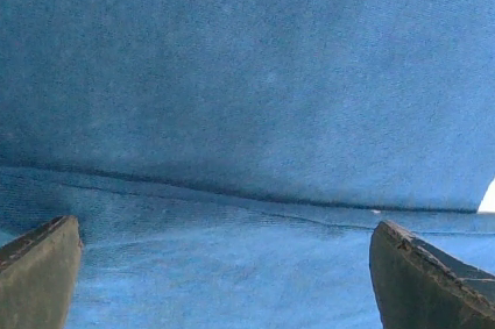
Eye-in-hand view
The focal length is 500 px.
jaw tips to the blue cloth at 209,69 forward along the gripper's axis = 4 centimetres.
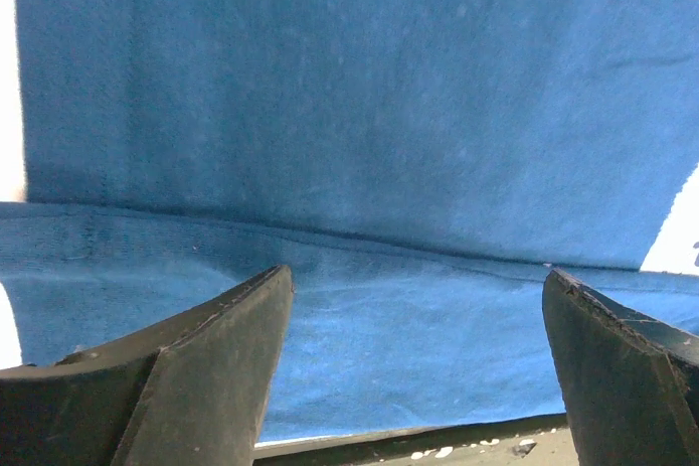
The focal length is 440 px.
jaw tips to the blue cloth at 412,139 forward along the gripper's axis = 4 centimetres.
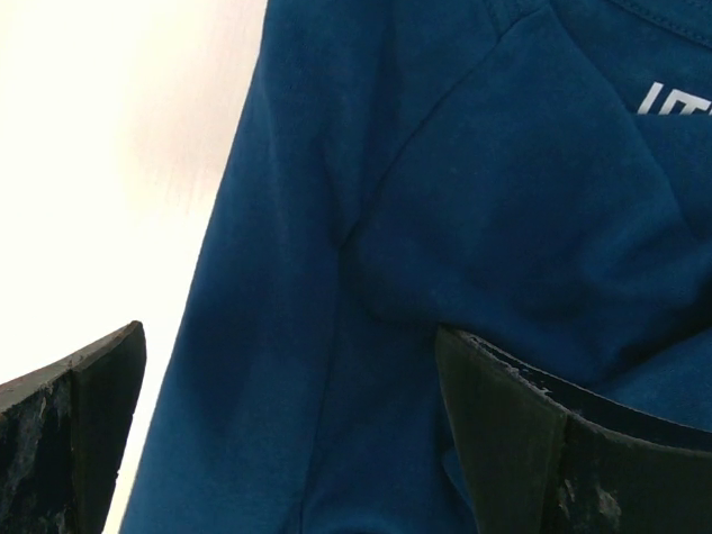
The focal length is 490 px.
jaw tips to the blue cloth at 456,190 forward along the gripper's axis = 2 centimetres.
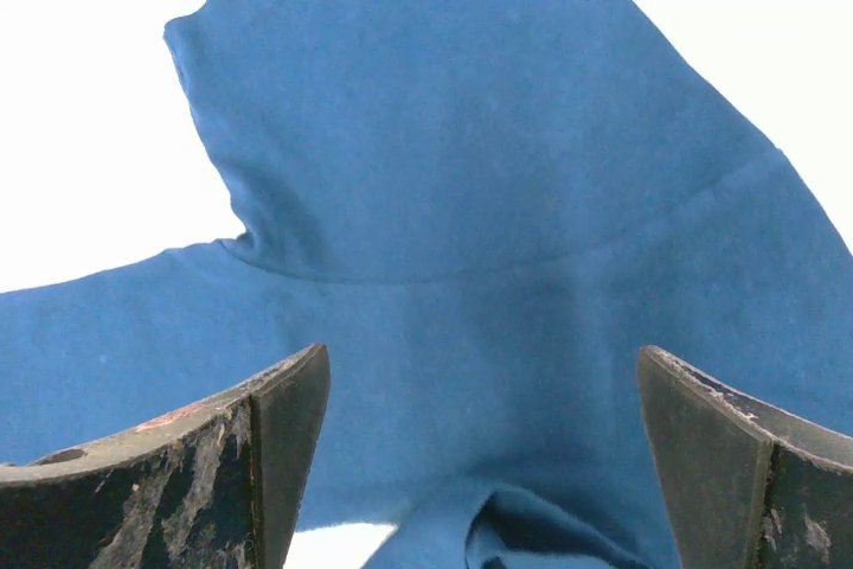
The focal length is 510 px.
jaw tips to the blue cloth at 521,210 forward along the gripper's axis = 7 centimetres.
